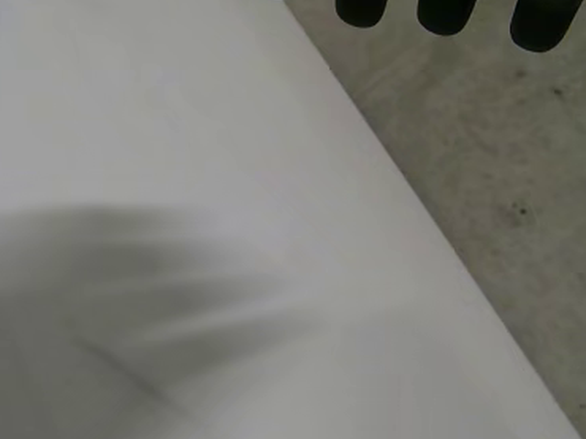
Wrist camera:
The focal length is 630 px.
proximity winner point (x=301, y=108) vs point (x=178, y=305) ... point (x=178, y=305)
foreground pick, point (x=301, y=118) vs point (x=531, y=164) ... point (x=301, y=118)
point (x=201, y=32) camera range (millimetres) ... 461
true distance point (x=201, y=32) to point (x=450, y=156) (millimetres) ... 318
